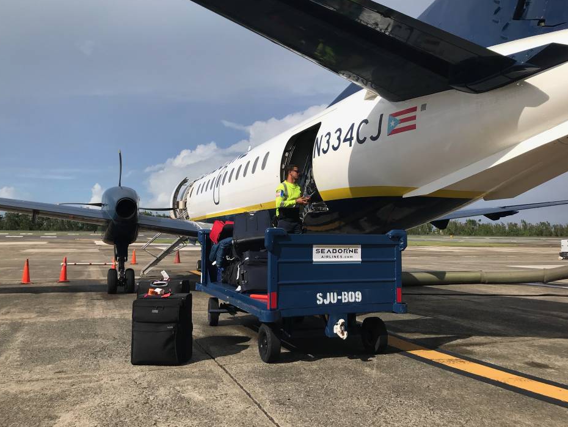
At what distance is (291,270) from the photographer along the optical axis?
4.85 meters

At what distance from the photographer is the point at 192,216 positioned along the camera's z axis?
15823 millimetres

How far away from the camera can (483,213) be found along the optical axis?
15.9m

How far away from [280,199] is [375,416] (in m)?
3.47

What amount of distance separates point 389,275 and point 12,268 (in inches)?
665

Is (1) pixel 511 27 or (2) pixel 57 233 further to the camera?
(2) pixel 57 233

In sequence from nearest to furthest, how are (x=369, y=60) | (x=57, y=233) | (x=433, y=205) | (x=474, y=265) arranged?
1. (x=369, y=60)
2. (x=433, y=205)
3. (x=474, y=265)
4. (x=57, y=233)

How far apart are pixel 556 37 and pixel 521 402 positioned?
3674 mm

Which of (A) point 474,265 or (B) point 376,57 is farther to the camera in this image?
(A) point 474,265

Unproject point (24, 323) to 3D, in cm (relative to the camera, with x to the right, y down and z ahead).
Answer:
(-409, 173, 727)

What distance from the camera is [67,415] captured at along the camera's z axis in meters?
3.50

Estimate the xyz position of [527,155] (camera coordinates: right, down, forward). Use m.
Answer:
(2.61, -0.62, 4.83)

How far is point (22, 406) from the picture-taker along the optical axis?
146 inches

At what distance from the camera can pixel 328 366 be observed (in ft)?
15.9

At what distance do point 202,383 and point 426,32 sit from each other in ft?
13.0

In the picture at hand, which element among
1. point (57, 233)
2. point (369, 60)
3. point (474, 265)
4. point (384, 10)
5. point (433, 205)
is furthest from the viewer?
point (57, 233)

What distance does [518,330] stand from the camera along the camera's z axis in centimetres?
697

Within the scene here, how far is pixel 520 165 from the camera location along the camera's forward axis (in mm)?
5082

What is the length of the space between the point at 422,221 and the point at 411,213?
48cm

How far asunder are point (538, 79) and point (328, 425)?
3934mm

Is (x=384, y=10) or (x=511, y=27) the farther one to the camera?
(x=511, y=27)

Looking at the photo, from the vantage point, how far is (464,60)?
4654 millimetres

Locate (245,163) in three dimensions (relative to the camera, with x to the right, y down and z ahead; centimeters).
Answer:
(-92, -122, 1106)
